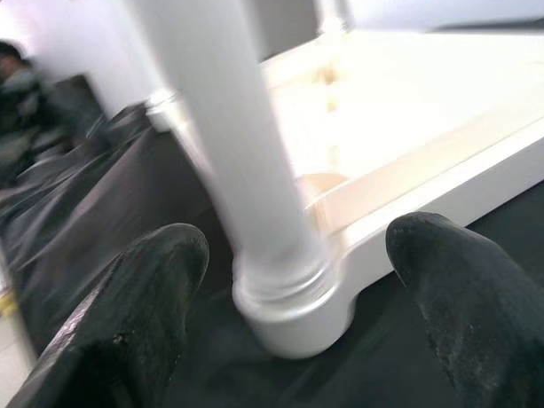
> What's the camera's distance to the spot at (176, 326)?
roughly 7.7 centimetres
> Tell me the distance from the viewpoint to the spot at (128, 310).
roughly 6.1 centimetres
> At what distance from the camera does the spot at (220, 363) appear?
roughly 18.5 centimetres
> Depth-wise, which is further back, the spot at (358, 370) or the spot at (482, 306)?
the spot at (358, 370)
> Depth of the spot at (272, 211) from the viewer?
roughly 15.0 centimetres
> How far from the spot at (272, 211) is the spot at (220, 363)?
roughly 9.0 centimetres
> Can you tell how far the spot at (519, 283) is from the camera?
roughly 6.5 centimetres
